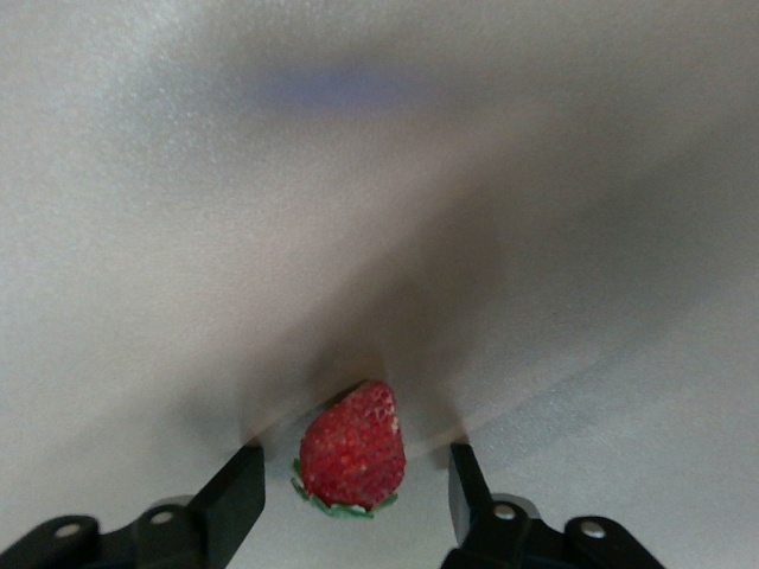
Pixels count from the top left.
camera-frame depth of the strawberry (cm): 11.9
